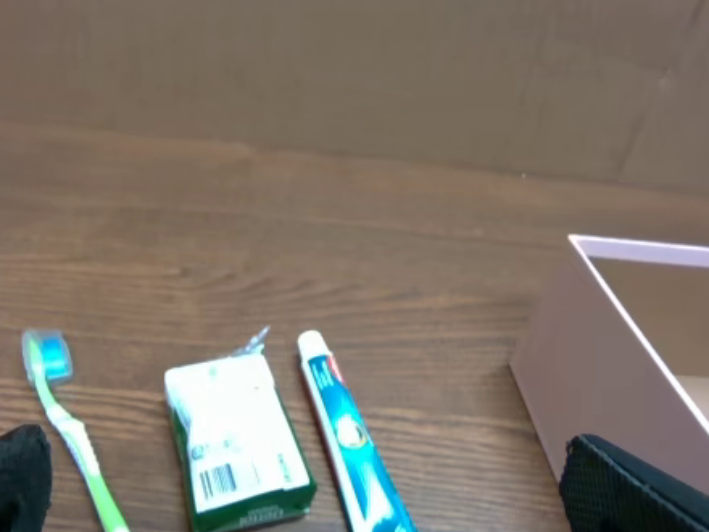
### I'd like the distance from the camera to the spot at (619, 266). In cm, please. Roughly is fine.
about 32 cm

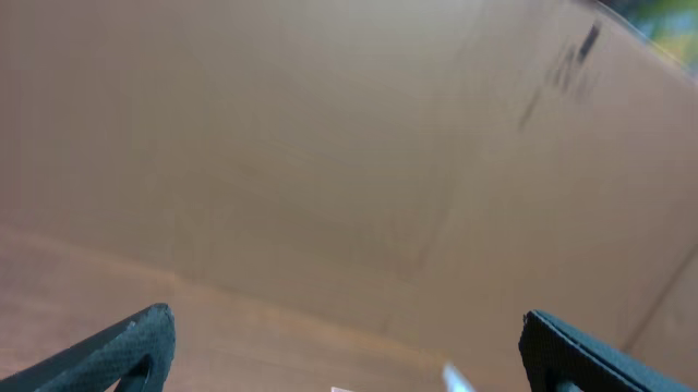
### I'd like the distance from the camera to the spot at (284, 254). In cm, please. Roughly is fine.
about 68 cm

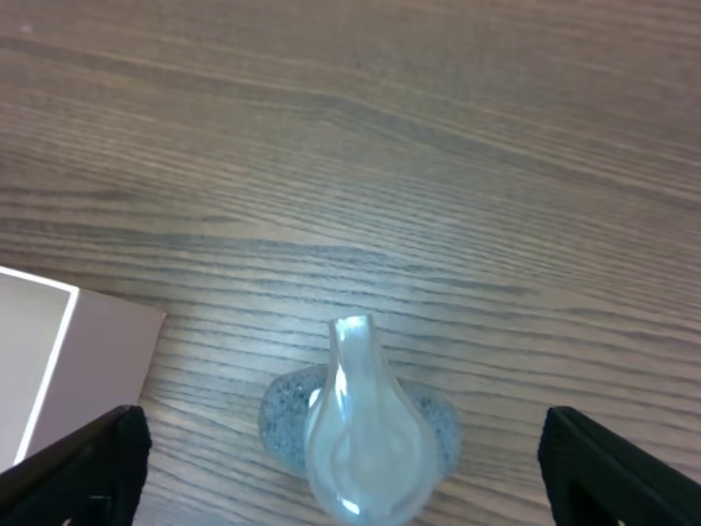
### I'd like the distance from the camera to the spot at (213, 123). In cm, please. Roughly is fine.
about 32 cm

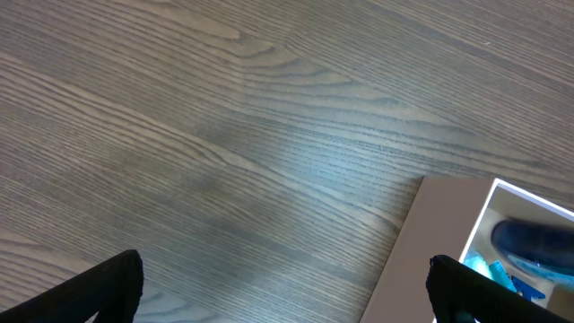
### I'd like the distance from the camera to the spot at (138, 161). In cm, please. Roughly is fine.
about 30 cm

